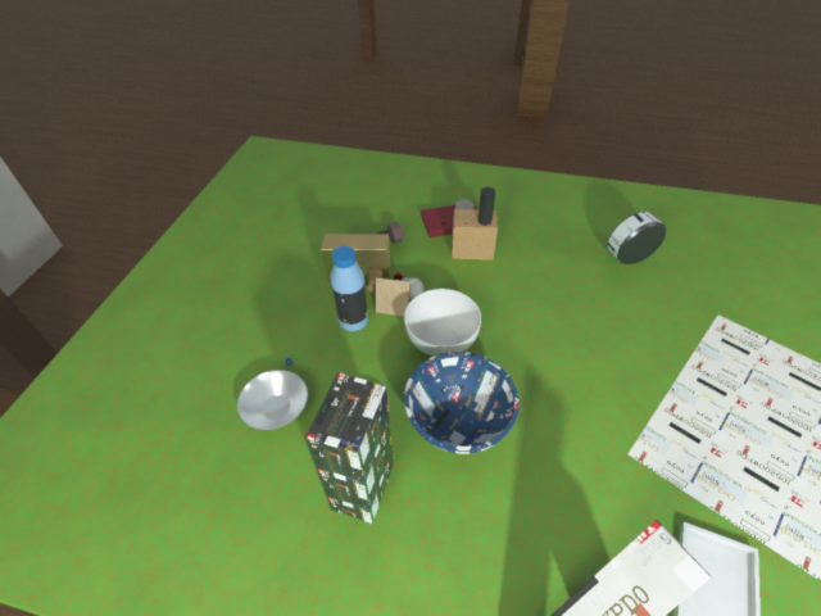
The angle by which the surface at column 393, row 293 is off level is 70 degrees.
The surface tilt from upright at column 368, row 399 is 90 degrees.
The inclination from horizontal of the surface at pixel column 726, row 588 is 0 degrees.
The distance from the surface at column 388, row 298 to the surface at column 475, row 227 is 0.181m.
